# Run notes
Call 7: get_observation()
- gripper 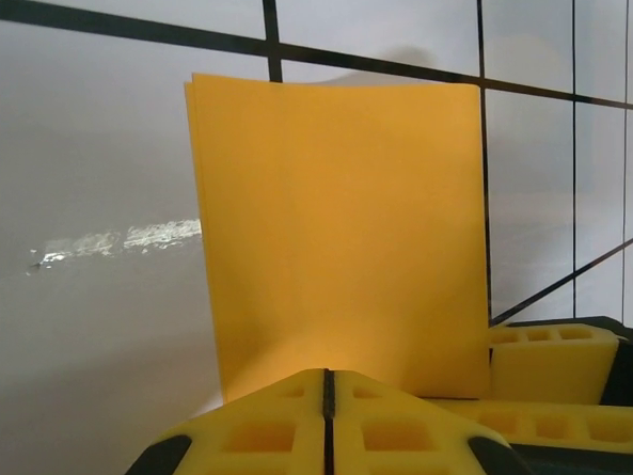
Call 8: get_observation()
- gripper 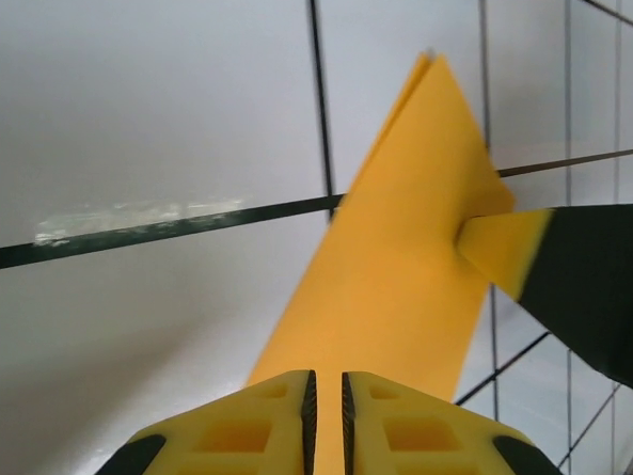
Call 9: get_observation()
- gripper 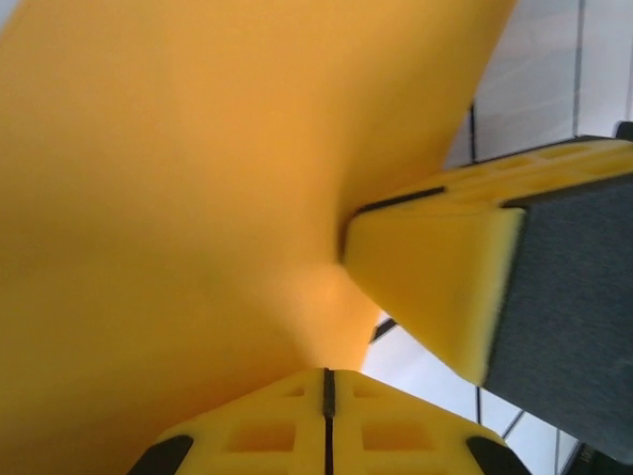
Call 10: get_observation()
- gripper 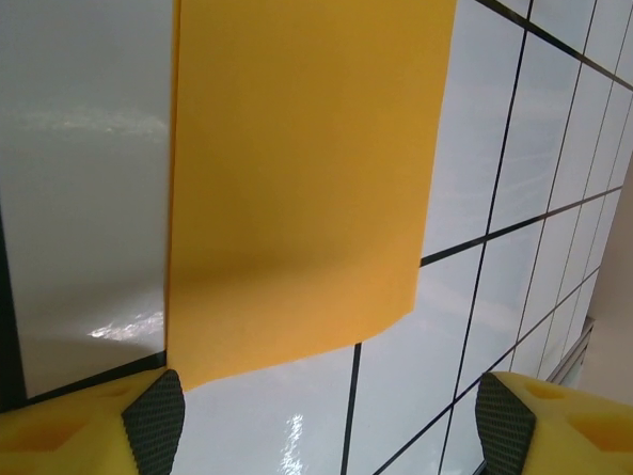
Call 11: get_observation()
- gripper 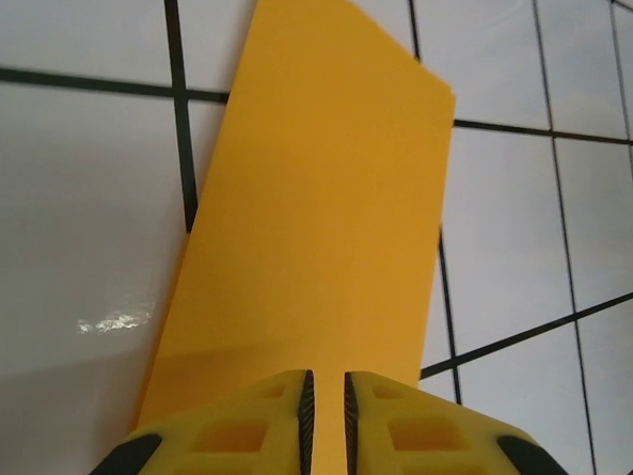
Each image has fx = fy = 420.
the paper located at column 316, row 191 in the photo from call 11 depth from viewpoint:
14.1 centimeters
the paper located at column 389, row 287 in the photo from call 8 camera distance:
15.4 centimeters
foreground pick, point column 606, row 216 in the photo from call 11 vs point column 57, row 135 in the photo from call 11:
point column 57, row 135 in the photo from call 11
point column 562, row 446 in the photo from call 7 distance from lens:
9.3 centimeters
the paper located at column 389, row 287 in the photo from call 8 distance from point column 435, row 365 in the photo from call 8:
4.8 centimeters
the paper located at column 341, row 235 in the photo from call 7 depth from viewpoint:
12.0 centimeters
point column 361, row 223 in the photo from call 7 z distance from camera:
12.4 centimeters
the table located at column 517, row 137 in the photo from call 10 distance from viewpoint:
21.3 centimeters
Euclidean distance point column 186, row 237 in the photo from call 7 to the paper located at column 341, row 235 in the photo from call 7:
4.6 centimeters
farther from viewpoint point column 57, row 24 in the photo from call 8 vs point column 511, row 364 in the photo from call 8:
point column 511, row 364 in the photo from call 8
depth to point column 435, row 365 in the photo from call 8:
17.6 centimeters
